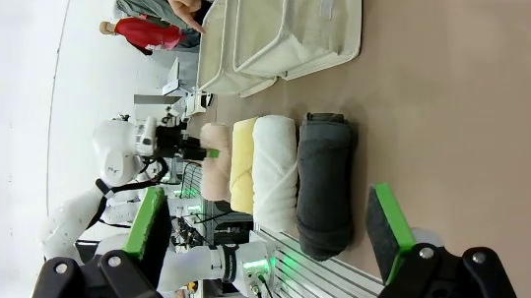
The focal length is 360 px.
How long is the dark grey towel at (323, 212), as best you can tell in centimeters? Return JSON.

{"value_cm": 21.0}

Depth estimate for the white towel at (275, 167), please. [centimeters] Return JSON.

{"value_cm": 64.0}

How far from the camera would you say the dark grey towel at (323, 212) is in centimeters? Return JSON.

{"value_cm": 47.0}

